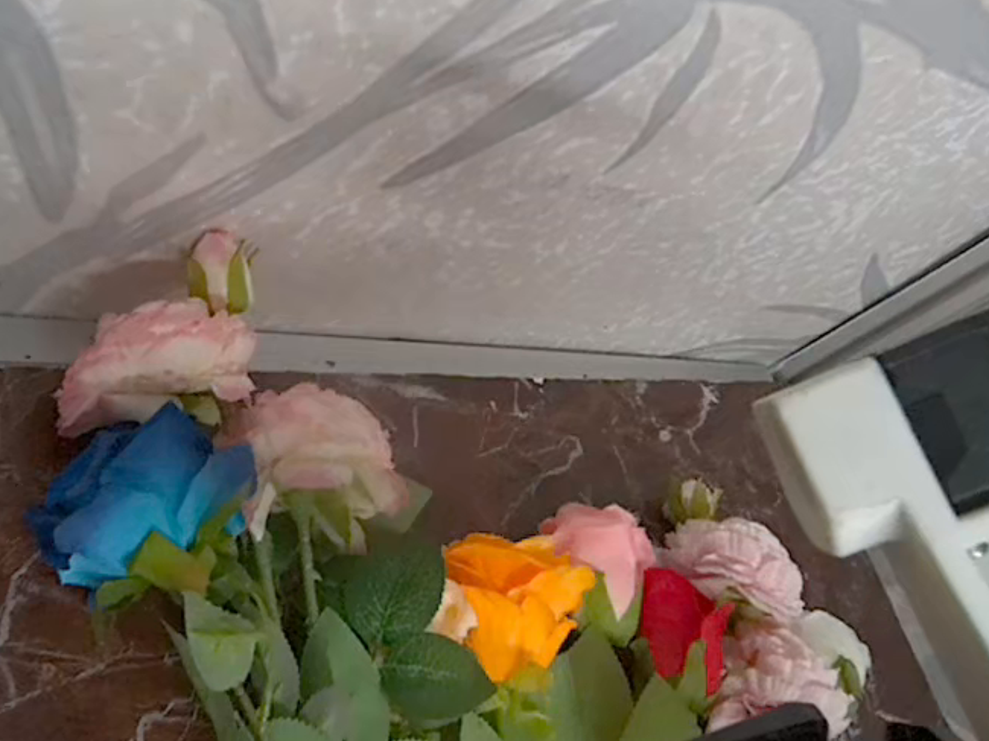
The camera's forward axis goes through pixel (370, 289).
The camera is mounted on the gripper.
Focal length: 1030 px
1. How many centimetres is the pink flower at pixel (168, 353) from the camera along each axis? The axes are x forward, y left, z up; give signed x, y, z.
(36.9, 7.3, -1.9)
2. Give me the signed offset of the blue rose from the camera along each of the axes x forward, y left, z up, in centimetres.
(33.7, 7.3, -5.7)
